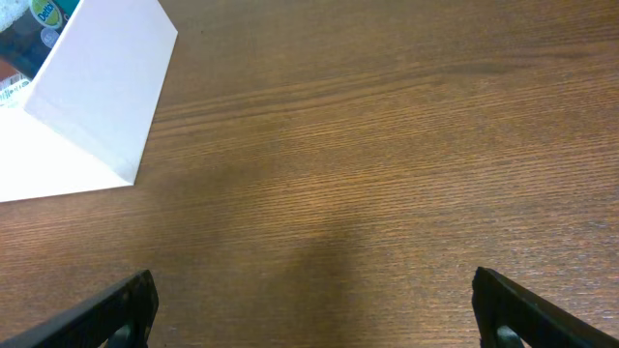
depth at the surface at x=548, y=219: 17.0 centimetres.
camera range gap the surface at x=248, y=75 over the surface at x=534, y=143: 8.8 centimetres.
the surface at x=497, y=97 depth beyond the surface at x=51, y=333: 15.5 centimetres.
